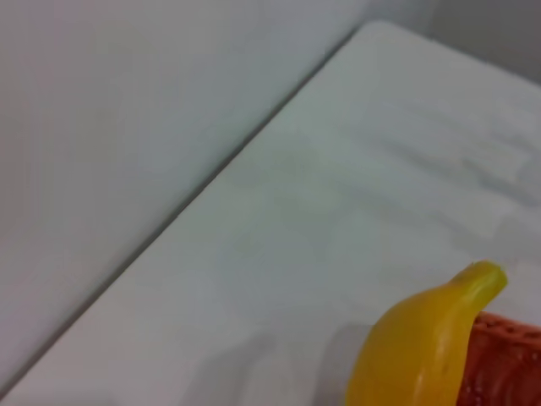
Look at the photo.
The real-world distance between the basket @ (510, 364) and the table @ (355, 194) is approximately 20 centimeters.
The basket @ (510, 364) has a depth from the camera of 32 centimeters.
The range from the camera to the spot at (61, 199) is 32 centimeters.
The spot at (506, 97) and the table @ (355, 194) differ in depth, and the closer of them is the table @ (355, 194).
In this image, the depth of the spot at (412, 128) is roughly 54 centimeters.
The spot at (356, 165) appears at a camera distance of 50 centimeters.
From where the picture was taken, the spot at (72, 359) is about 36 centimeters away.
